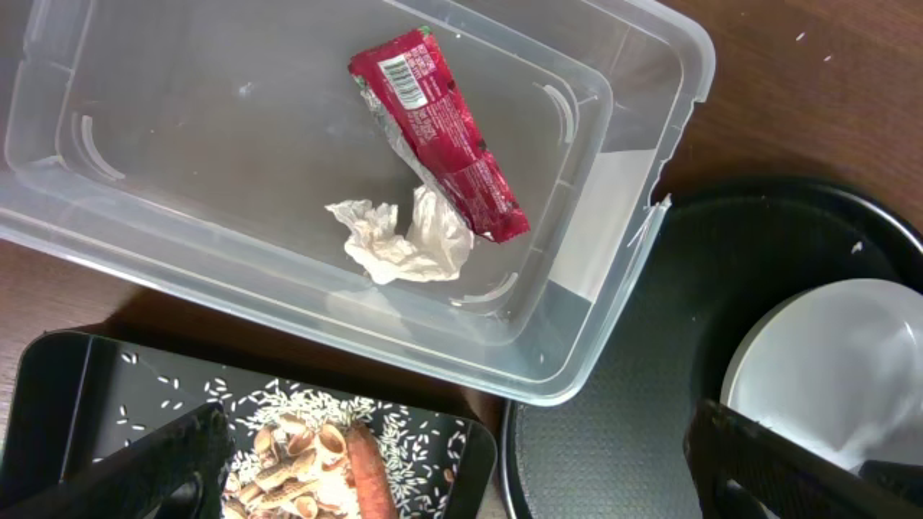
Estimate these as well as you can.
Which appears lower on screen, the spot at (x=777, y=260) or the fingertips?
the fingertips
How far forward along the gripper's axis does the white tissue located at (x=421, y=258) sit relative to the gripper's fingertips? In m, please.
0.174 metres
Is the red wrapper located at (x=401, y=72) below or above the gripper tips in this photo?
above
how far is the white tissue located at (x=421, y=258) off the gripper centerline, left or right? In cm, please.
left: 2.3 centimetres
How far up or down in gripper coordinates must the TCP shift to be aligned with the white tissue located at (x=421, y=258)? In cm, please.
down: 4.7 centimetres
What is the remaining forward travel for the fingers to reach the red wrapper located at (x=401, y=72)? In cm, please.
22.0 centimetres
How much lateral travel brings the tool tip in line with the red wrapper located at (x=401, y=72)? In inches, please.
left: 1.4 inches
